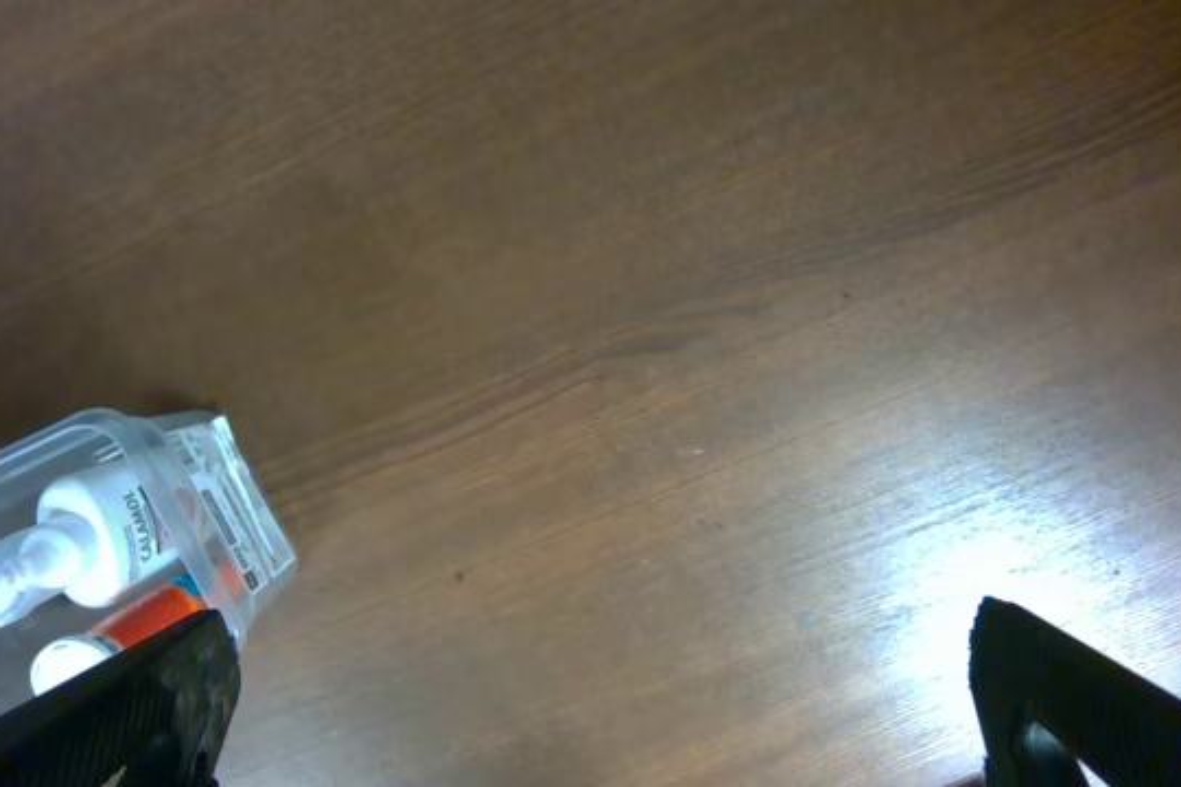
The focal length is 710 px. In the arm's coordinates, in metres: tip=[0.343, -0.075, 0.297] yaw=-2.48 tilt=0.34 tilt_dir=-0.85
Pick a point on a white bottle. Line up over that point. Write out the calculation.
White bottle: at (92, 547)
Spot straight below the gripper: (590, 403)
Offset right in the image: about -0.218 m
Offset up in the image: about -0.055 m
Image right, in the arm's axes = (cos(yaw), sin(yaw)) = (cos(-2.48), sin(-2.48)) = (-0.789, -0.614)
Image up, in the arm's axes = (-sin(yaw), cos(yaw)) = (0.614, -0.789)
Move = offset right * image right + offset up * image up = -0.218 * (-0.789, -0.614) + (-0.055) * (0.614, -0.789) = (0.138, 0.177) m
New position = tip + move = (0.343, -0.075) + (0.138, 0.177) = (0.481, 0.102) m
Distance to move = sqrt(0.138^2 + 0.177^2) = 0.224 m
Already lined up (within 0.02 m)? 0.224 >= 0.02, so no
